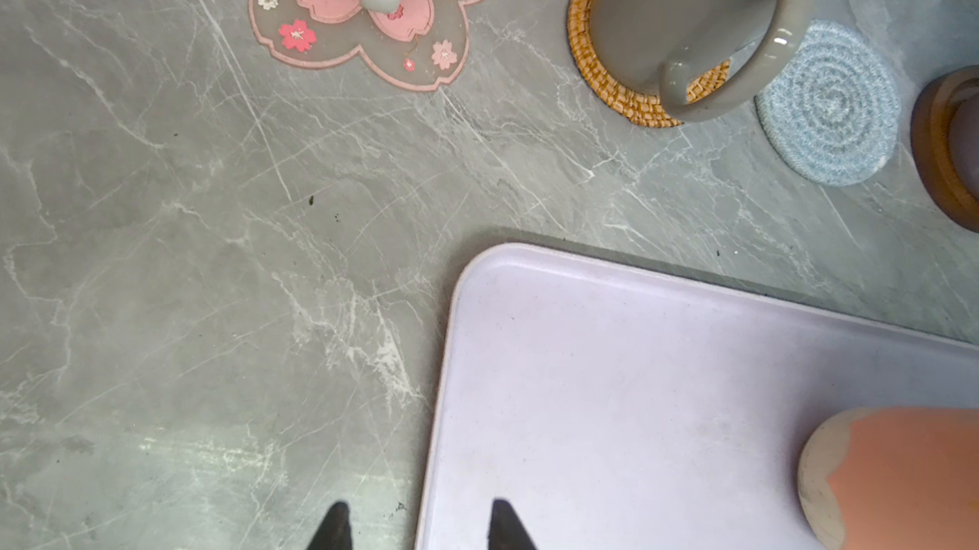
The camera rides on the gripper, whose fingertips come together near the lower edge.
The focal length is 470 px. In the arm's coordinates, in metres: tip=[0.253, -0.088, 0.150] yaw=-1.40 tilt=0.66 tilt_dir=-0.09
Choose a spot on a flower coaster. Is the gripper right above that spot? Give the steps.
Flower coaster: at (314, 26)
Going straight down, the gripper lands at: (362, 423)
Gap right in the picture ≈ -0.027 m
Gap up in the picture ≈ 0.194 m
Picture right, in the arm's axes = (cos(yaw), sin(yaw)) = (cos(-1.40), sin(-1.40)) = (0.170, -0.985)
Picture up, in the arm's axes = (-sin(yaw), cos(yaw)) = (0.985, 0.170)
Move = gap right × picture right + gap up × picture up = -0.027 × (0.170, -0.985) + 0.194 × (0.985, 0.170) = (0.186, 0.060) m
New position = tip + move = (0.253, -0.088) + (0.186, 0.060) = (0.439, -0.028) m
Distance to move = √(0.186² + 0.060²) = 0.195 m
Lined up (within 0.02 m)? 0.195 ≥ 0.02, so no
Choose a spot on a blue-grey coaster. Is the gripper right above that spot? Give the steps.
Blue-grey coaster: at (828, 109)
Going straight down, the gripper lands at: (362, 423)
Gap right in the picture ≈ 0.295 m
Gap up in the picture ≈ 0.172 m
Picture right, in the arm's axes = (cos(yaw), sin(yaw)) = (cos(-1.40), sin(-1.40)) = (0.170, -0.985)
Picture up, in the arm's axes = (-sin(yaw), cos(yaw)) = (0.985, 0.170)
Move = gap right × picture right + gap up × picture up = 0.295 × (0.170, -0.985) + 0.172 × (0.985, 0.170) = (0.220, -0.261) m
New position = tip + move = (0.253, -0.088) + (0.220, -0.261) = (0.473, -0.349) m
Distance to move = √(0.220² + (-0.261)²) = 0.341 m
Lined up (within 0.02 m)? 0.341 ≥ 0.02, so no
